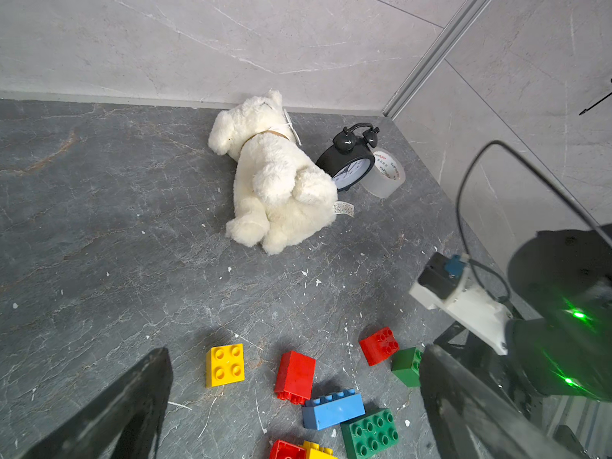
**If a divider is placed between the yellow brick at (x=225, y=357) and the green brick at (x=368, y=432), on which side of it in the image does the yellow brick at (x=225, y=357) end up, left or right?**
left

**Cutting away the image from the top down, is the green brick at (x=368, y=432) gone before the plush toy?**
no

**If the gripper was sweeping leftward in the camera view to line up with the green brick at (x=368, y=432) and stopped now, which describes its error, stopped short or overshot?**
overshot

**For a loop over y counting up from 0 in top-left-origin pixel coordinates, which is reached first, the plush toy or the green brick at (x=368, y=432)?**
the plush toy

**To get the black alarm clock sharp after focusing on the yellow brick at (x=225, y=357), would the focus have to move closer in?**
no

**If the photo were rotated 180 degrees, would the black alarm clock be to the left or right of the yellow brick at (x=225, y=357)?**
left

